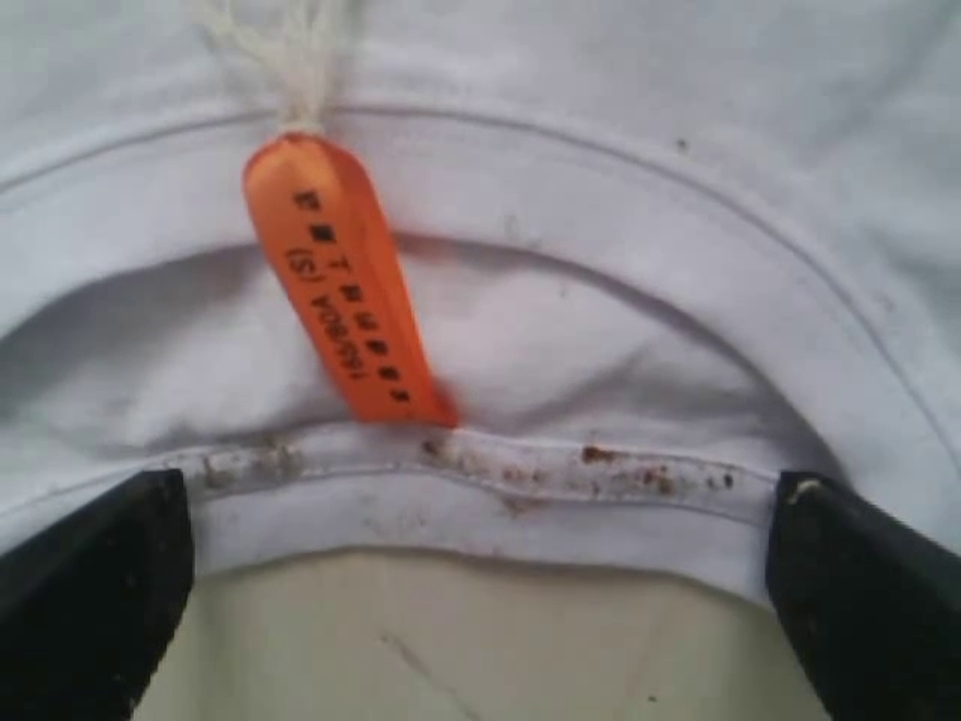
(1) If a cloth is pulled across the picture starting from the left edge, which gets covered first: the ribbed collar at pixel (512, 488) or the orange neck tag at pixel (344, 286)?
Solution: The orange neck tag
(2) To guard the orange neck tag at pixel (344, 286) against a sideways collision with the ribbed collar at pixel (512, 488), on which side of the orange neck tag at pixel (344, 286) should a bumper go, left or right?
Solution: Right
